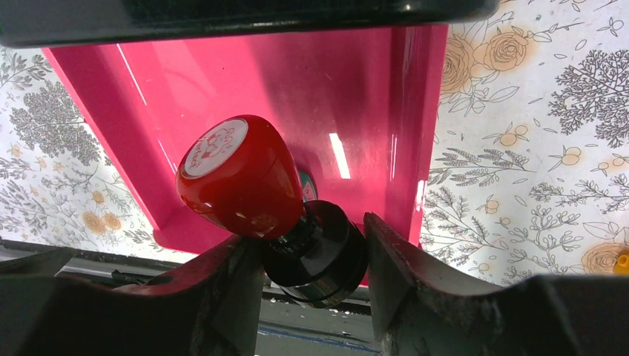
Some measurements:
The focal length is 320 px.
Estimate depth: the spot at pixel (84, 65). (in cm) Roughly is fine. 16 cm.
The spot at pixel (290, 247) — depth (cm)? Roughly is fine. 12 cm.
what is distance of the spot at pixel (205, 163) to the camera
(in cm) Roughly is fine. 10 cm.
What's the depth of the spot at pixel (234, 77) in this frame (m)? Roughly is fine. 0.16 m.
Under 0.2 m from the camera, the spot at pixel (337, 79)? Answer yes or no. Yes.
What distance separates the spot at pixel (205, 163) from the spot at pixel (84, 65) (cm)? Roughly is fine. 11 cm.
